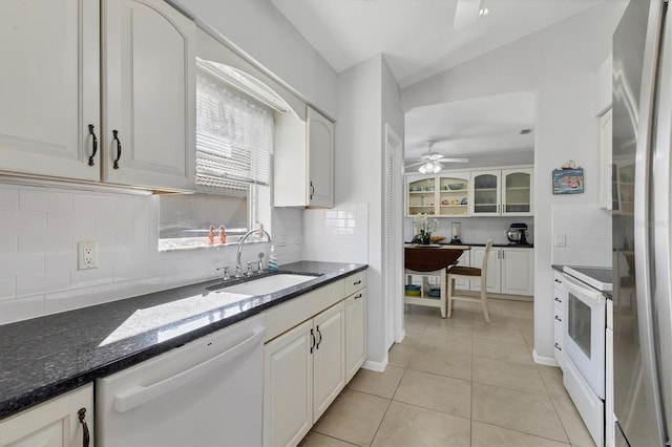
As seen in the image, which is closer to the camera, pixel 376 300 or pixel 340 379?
pixel 340 379

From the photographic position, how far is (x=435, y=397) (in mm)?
2268

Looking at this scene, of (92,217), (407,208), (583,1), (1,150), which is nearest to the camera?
(1,150)

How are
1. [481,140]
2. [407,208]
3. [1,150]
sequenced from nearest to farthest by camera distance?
[1,150]
[481,140]
[407,208]

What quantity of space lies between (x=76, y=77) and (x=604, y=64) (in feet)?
11.1

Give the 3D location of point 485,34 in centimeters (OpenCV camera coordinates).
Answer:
(131, -166, 277)

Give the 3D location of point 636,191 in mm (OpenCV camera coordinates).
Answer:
(590, -63, 619)

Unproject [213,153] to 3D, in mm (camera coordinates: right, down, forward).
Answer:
(-806, -460, 2082)

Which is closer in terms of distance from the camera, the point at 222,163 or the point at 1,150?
the point at 1,150

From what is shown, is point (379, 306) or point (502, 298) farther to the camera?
point (502, 298)

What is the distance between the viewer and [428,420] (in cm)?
201

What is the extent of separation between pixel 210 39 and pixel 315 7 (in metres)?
0.87

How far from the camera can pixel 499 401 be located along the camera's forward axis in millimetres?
2219

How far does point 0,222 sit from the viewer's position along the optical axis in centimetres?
108

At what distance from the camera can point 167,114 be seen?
1.32m

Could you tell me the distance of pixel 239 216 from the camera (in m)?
2.38

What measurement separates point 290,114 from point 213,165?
2.53 ft

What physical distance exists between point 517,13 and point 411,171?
148 inches

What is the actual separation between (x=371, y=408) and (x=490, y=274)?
12.5 ft

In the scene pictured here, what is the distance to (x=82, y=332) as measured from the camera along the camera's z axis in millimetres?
1007

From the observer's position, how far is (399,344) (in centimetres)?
324

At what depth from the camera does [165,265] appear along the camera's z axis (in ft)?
5.37

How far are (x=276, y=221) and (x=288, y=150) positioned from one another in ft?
1.92
